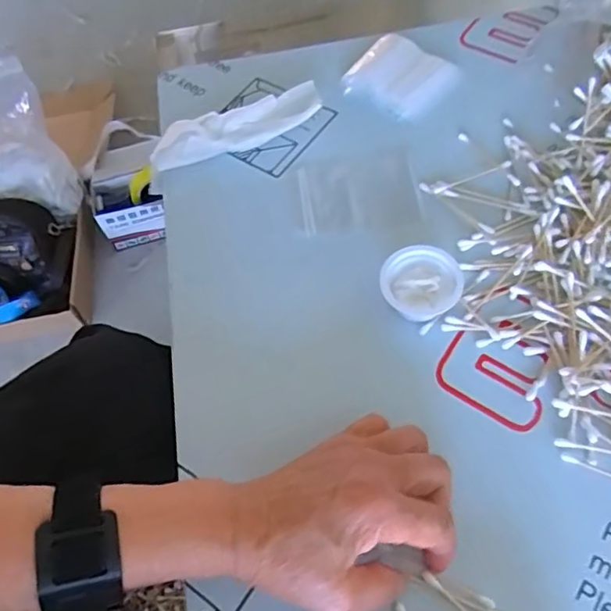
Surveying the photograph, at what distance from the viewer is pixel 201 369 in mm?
384

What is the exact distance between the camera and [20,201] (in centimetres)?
88.4

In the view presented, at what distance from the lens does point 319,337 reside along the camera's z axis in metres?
0.390

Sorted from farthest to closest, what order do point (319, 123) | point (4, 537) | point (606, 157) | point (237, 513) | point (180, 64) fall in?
1. point (180, 64)
2. point (319, 123)
3. point (606, 157)
4. point (237, 513)
5. point (4, 537)

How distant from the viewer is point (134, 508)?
0.916ft

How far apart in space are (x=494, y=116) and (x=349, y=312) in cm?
22.9

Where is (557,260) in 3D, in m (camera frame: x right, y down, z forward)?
(0.177, -0.032, 0.393)

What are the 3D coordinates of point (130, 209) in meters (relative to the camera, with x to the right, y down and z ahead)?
(-0.295, -0.161, 0.939)

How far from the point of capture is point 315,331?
1.284 ft

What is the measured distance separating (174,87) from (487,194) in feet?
1.013

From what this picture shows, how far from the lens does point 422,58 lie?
1.668 ft

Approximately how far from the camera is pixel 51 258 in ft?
2.990

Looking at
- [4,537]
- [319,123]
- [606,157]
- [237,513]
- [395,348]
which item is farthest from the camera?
[319,123]

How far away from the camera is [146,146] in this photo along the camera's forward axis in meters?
1.046

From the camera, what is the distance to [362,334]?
38.9 centimetres

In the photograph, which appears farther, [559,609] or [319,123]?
[319,123]

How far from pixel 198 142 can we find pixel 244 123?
42 millimetres

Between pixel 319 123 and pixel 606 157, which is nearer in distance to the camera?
pixel 606 157

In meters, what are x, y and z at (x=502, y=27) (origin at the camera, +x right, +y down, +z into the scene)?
(0.188, -0.265, 0.534)

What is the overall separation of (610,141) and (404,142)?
15.8 centimetres

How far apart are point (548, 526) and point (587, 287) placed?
15.9 centimetres

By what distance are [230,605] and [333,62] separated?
0.443m
